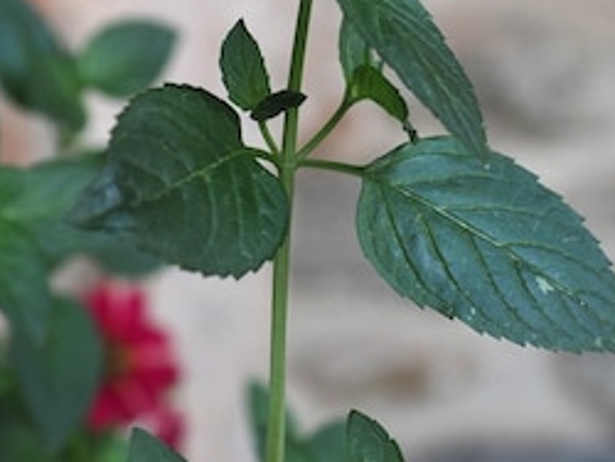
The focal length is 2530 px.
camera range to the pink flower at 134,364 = 662 mm
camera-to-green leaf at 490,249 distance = 429 mm
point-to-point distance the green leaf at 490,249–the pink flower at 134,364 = 254 mm
